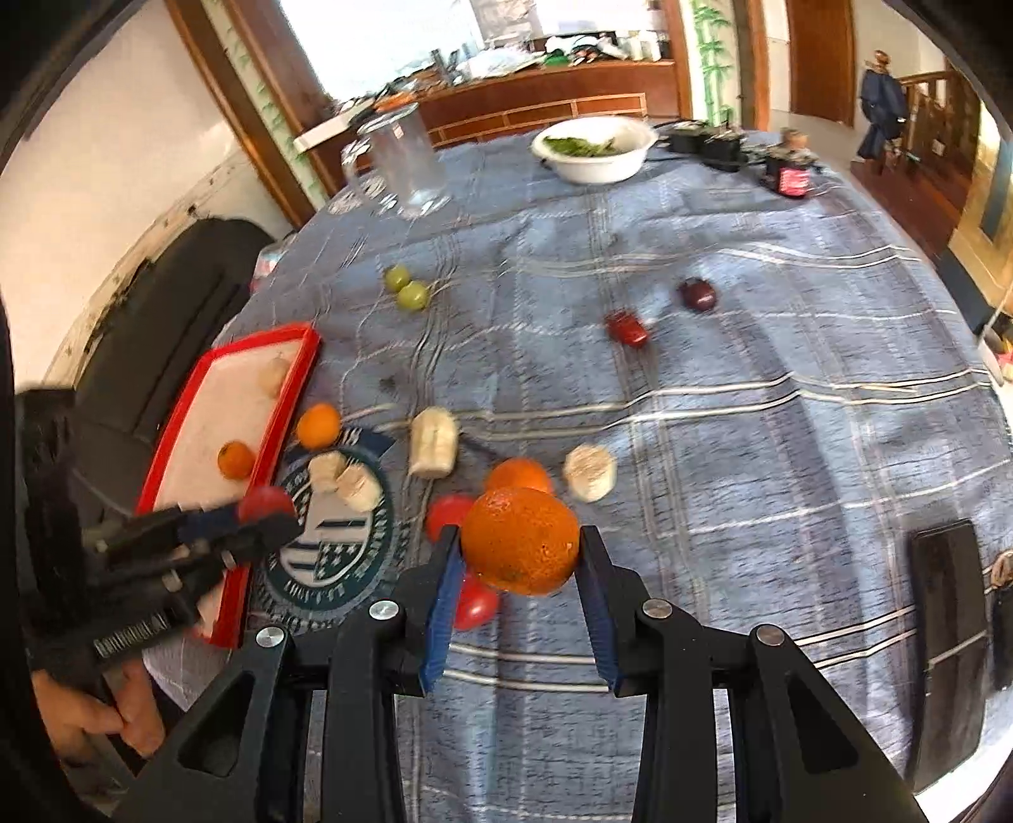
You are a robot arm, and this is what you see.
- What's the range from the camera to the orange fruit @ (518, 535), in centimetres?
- The depth is 10.1 cm.
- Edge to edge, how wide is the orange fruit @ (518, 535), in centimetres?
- Roughly 3.3 cm.
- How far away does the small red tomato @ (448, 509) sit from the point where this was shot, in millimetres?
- Depth: 200 mm.
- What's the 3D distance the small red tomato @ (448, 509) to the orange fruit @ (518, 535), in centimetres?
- The distance is about 10.5 cm.
